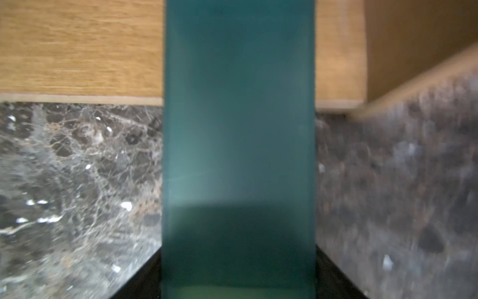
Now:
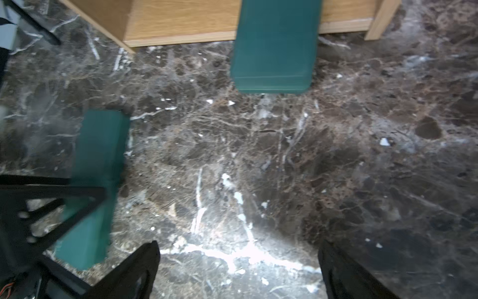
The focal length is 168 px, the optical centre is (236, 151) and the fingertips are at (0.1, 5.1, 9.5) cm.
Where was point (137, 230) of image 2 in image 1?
out of view
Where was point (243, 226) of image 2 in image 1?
out of view
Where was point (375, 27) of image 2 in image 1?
[364, 110]
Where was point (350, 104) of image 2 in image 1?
[340, 208]
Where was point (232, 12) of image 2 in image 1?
[148, 62]
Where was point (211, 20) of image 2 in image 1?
[109, 72]
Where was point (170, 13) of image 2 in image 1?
[18, 45]
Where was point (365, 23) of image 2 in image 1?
[353, 104]
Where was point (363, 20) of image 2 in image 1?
[352, 101]
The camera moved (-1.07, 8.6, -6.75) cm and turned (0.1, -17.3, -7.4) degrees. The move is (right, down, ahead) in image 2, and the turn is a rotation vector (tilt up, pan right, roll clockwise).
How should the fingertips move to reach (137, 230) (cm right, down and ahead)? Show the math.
In image 1: out of view, so can't triangulate
Estimated depth: about 22.1 cm
Right of the camera: about -13.1 cm
Down from the camera: about 9.7 cm
From the fingertips = (right, down, depth) - fingertips = (-13.1, 9.7, 22.1) - (0.1, 5.1, 9.5) = (-13.2, 4.6, 12.6) cm
Between the fingers? no
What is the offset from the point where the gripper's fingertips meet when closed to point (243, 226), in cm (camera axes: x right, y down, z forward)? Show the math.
In image 1: out of view, so can't triangulate
Estimated depth: about 17.4 cm
Right of the camera: about 0.7 cm
Down from the camera: about 7.2 cm
From the fingertips = (right, down, depth) - fingertips = (0.7, 7.2, 17.4) - (0.1, 5.1, 9.5) = (0.6, 2.1, 7.9) cm
Between the fingers? no
